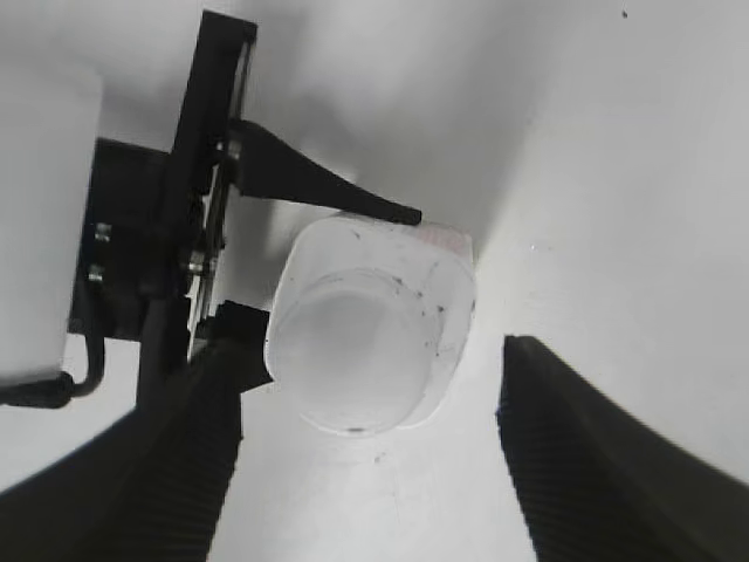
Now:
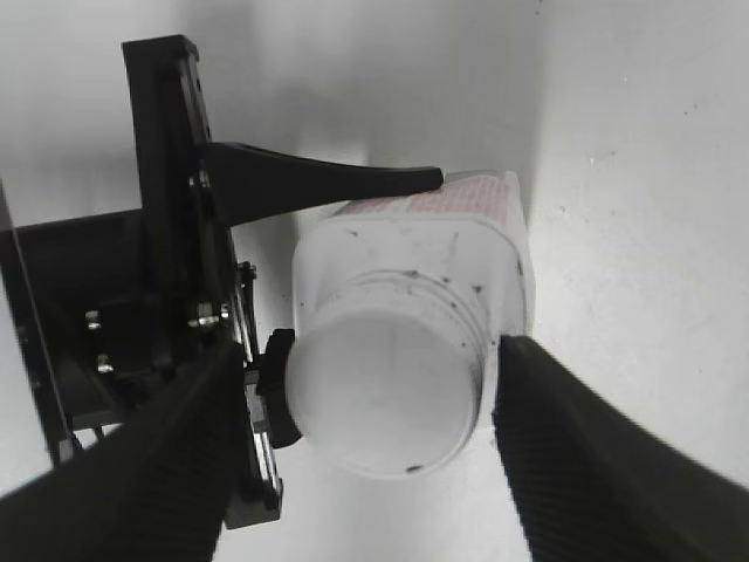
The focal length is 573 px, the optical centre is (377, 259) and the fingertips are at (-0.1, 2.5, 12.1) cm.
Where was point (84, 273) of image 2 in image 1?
[103, 188]
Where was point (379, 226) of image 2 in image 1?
[379, 237]
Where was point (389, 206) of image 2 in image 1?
[382, 225]
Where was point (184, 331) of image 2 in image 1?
[172, 270]
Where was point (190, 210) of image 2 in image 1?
[208, 170]
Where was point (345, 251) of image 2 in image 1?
[346, 247]
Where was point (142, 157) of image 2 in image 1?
[185, 111]
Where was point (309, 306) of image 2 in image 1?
[300, 282]
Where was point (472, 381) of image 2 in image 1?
[425, 374]
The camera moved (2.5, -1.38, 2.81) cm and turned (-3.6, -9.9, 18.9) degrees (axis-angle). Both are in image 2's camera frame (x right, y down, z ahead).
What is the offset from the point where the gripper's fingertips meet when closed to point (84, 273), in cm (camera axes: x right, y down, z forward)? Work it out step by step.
In image 1: (103, 188)
Lens distortion: small
Without the rotation = (103, 188) rotated by (3.6, 9.9, -18.9) degrees = (201, 229)
Disparity in x = 201 - 84 = 117 px
Pixels from centre = 201 - 377 = -176 px
Depth = (focal length * move right - pixels from centre * move ahead) / disparity = (573 * 2.5 - (-176) * 2.81) / 117 = (1432.5 - (-494.56)) / 117 = 1927.06 / 117 = 16.5 cm
Right of the camera = (x - centre x) * depth / focal length = (84 - 377) * 16.5 / 573 = -8.4 cm
Down from the camera = (y - centre y) * depth / focal length = (273 - 259) * 16.5 / 573 = 0.4 cm
From the fingertips = (right, down, depth) - fingertips = (-8.4, 0.4, 16.5) - (-0.1, 2.5, 12.1) = (-8.3, -2.1, 4.4) cm
Between the fingers? no
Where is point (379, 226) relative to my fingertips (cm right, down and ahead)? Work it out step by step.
In image 1: (379, 237)
Lens distortion: small
Without the rotation = (379, 237) rotated by (3.6, 9.9, -18.9) degrees = (464, 185)
Disparity in x = 464 - 379 = 85 px
Pixels from centre = 464 - 377 = 87 px
Depth = (focal length * move right - pixels from centre * move ahead) / disparity = (573 * 2.5 - 87 * 2.81) / 85 = (1432.5 - 244.47) / 85 = 1188.03 / 85 = 14.0 cm
Right of the camera = (x - centre x) * depth / focal length = (379 - 377) * 14.0 / 573 = 0.0 cm
Down from the camera = (y - centre y) * depth / focal length = (226 - 259) * 14.0 / 573 = -0.8 cm
From the fingertips = (right, down, depth) - fingertips = (0.0, -0.8, 14.0) - (-0.1, 2.5, 12.1) = (0.1, -3.3, 1.9) cm
Between the fingers? no
